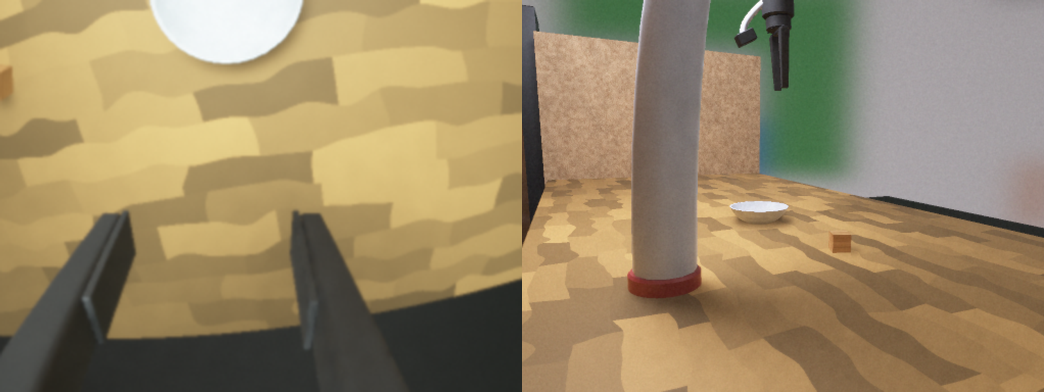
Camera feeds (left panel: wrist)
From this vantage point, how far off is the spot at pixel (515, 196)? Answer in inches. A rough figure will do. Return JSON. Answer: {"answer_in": 18}
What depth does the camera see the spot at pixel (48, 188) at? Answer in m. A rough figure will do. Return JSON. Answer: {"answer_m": 0.44}
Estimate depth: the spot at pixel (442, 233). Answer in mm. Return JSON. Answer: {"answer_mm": 480}
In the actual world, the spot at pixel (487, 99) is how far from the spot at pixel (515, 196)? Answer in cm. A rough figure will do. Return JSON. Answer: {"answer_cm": 15}
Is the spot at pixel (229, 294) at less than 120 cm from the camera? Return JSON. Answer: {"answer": true}
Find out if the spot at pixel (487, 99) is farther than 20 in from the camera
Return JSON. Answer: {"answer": false}
